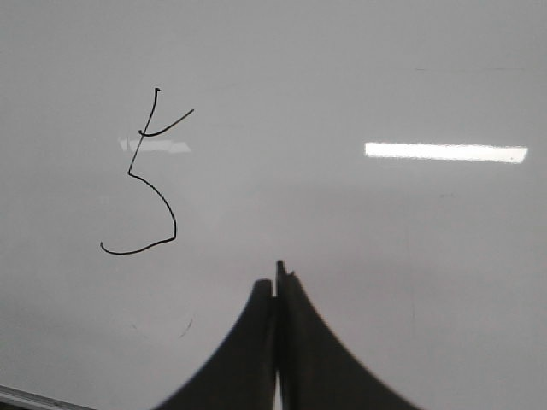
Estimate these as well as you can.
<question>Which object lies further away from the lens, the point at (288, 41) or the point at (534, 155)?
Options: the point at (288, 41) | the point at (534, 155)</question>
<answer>the point at (288, 41)</answer>
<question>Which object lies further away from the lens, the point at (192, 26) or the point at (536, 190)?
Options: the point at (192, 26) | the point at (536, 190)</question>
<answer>the point at (192, 26)</answer>
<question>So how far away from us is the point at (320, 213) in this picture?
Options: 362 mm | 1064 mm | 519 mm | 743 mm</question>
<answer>362 mm</answer>
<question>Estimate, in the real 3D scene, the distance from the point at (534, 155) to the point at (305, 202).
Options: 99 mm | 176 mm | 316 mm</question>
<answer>176 mm</answer>
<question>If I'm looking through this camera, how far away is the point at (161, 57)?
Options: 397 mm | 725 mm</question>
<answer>397 mm</answer>
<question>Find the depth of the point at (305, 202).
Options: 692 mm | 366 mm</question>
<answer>366 mm</answer>
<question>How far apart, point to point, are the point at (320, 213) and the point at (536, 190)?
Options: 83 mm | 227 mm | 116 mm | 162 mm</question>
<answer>162 mm</answer>
